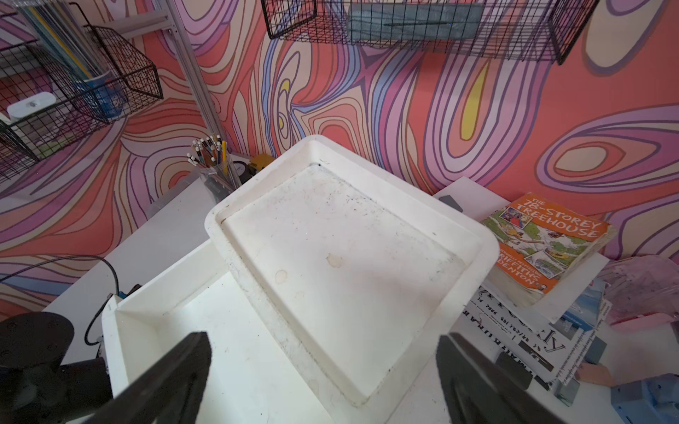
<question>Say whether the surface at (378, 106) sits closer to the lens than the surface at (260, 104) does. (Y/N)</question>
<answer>Y.</answer>
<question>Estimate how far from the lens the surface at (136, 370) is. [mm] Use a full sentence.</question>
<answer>From where the picture was taken, the surface at (136, 370) is about 234 millimetres away.</answer>
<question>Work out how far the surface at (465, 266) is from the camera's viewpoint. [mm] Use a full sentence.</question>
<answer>The estimated depth of the surface at (465, 266) from the camera is 238 millimetres.</answer>
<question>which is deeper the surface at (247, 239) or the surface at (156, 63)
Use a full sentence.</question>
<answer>Of the pair the surface at (247, 239) and the surface at (156, 63), the one farther out is the surface at (156, 63).</answer>
